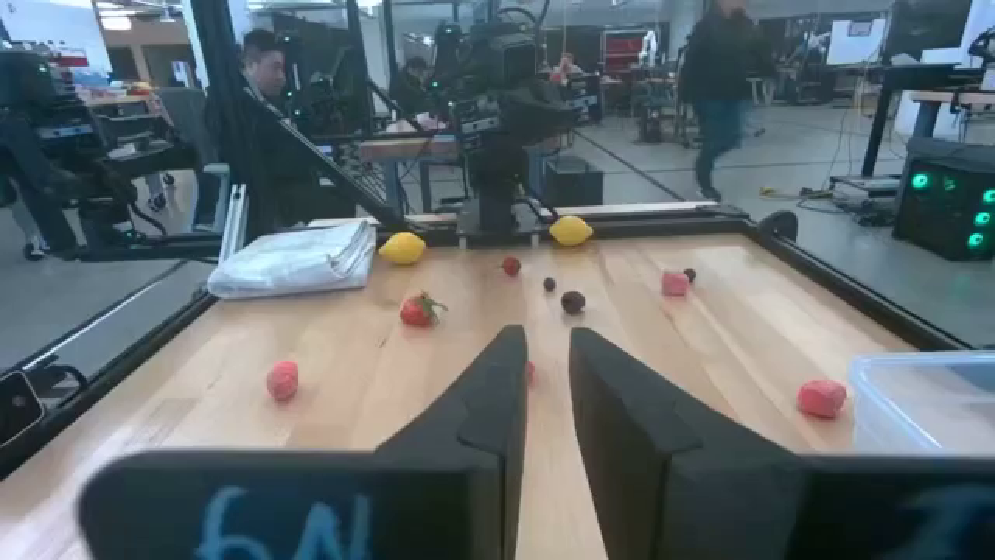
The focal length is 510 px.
1. If you packed items into a bag while scanning the picture left to right, would the dark berry at x=571, y=301 go in after the strawberry at x=420, y=305?
yes
2. Would shifting the strawberry at x=420, y=305 to the left, in the camera's view, reduce its clearance from the dark berry at x=571, y=301?
no
